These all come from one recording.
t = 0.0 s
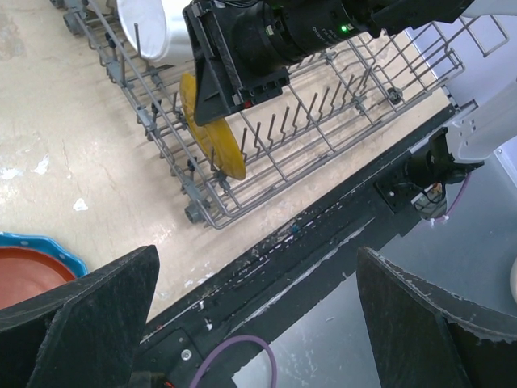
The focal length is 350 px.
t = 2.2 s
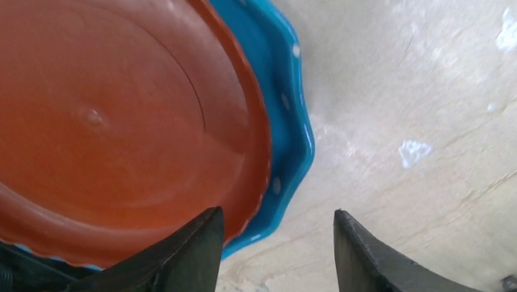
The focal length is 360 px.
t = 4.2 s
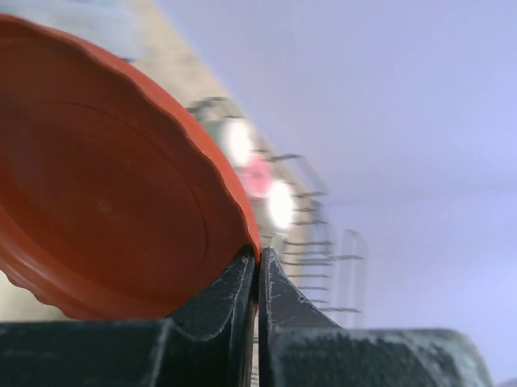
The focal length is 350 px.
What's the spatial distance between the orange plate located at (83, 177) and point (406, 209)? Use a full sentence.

Measured in 3D, the distance from the orange plate located at (83, 177) to point (406, 209) is 101.4 cm.

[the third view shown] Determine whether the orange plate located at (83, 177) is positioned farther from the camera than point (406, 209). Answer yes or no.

No.

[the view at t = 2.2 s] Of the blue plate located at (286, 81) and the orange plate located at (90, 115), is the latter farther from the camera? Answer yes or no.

Yes.

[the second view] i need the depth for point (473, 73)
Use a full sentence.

Along the camera's viewing axis, point (473, 73) is 15.3 cm out.

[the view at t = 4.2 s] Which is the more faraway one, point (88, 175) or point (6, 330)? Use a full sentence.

Of point (88, 175) and point (6, 330), the one farther from the camera is point (88, 175).

